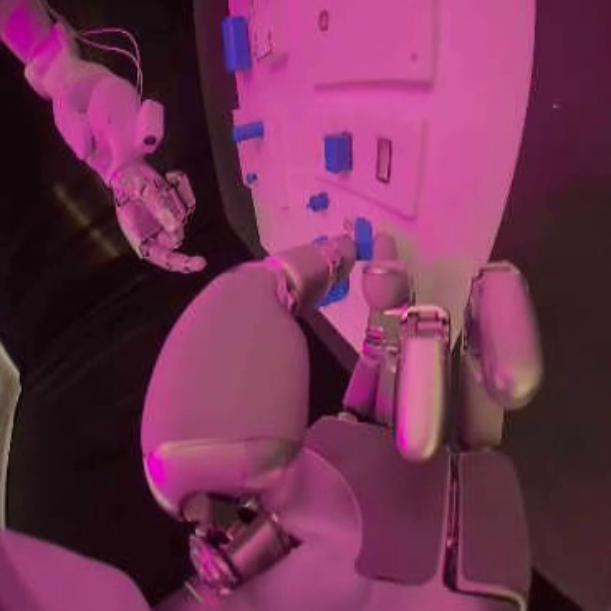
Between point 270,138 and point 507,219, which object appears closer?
point 507,219

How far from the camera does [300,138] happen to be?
203 mm

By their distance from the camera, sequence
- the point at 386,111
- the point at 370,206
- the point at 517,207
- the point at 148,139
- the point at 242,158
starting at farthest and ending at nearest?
the point at 242,158
the point at 148,139
the point at 370,206
the point at 386,111
the point at 517,207

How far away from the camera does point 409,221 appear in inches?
5.47

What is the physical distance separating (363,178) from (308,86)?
92mm

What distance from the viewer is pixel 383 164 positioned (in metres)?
0.131

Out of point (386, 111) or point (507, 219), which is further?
point (386, 111)

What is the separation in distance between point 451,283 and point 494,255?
0.035 meters

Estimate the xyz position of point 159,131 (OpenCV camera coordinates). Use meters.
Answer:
(-0.204, -0.182, 0.236)

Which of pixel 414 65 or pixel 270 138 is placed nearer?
pixel 414 65

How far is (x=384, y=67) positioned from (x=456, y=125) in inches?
2.02

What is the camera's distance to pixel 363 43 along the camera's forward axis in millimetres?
100

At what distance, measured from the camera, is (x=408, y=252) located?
0.497ft

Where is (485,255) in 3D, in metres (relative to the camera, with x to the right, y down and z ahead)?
(0.102, -0.022, 0.100)

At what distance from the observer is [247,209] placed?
1.511 feet

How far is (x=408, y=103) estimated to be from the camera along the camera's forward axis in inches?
4.01

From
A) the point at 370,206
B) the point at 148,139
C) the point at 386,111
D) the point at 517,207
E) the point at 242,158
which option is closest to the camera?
the point at 517,207

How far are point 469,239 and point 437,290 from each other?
0.135 feet

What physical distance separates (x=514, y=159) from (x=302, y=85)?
18.2 cm

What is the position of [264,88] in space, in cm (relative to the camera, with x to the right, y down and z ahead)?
(-5.7, -21.0, 22.4)

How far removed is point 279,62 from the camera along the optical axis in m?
0.182

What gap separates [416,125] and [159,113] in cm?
32.4

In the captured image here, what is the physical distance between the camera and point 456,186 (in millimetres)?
100
